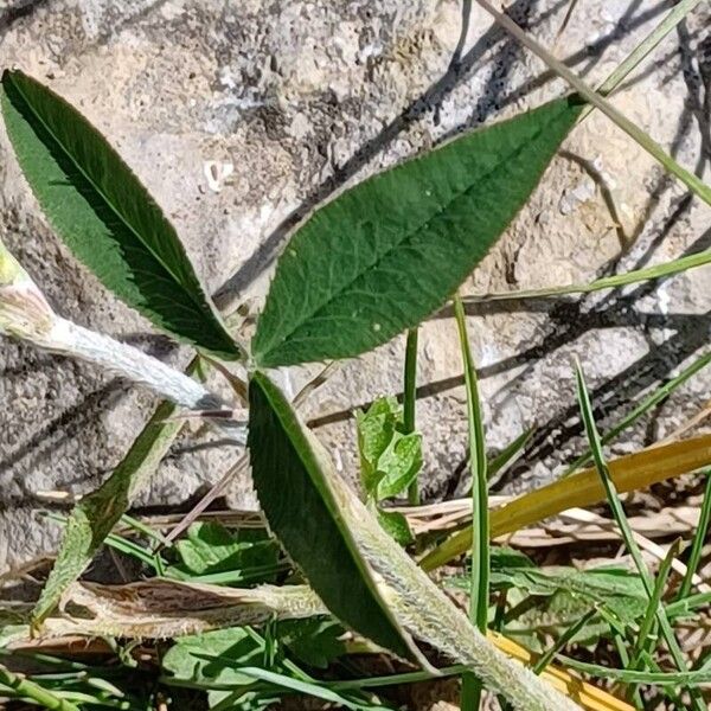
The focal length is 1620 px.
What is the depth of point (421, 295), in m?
0.14
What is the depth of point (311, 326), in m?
0.15
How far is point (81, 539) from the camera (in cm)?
18.9
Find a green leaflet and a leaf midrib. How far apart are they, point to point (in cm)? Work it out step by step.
Green leaflet: pixel (404, 239), depth ≈ 14.4 cm
Leaf midrib: pixel (402, 242), depth ≈ 14.4 cm
Difference in the image plane ≈ 0.0 cm
Depth difference = 14.4 - 14.4 = 0.0 cm
Total distance = sqrt(difference in the image plane^2 + depth difference^2) = sqrt(0.0^2 + 0.0^2) = 0.0 cm
